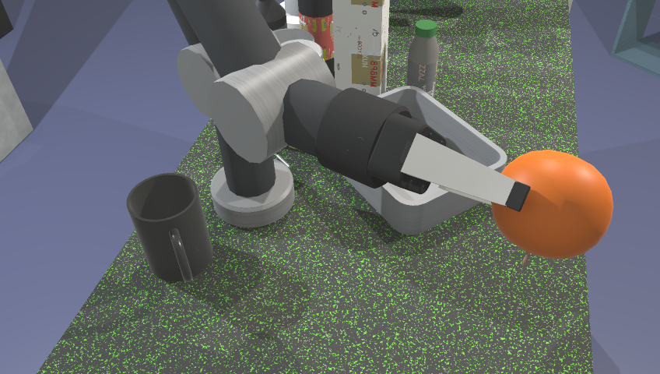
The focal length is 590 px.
Question: How far is the mug at (x=172, y=230) to the bottle at (x=423, y=58)? [mm]
Answer: 446 mm.

Question: Can you tell how far the bottle at (x=423, y=58) is from the camera? [mm]
Answer: 849 mm.

Question: Report the depth value at the point at (x=34, y=369). [mm]
Answer: 1405 mm.

Question: Checking: how far is the mug at (x=172, y=230) from my camera right now? [mm]
Answer: 616 mm.

Question: Is the point at (x=428, y=175) nearer the camera than the point at (x=451, y=193), or is it the reverse?
Answer: The point at (x=428, y=175).

Question: Report the depth value at the point at (x=349, y=35). [mm]
Answer: 818 mm.

Question: camera-to-point at (x=499, y=170) minus camera-to-point at (x=384, y=159)? [mm]
Answer: 287 mm.

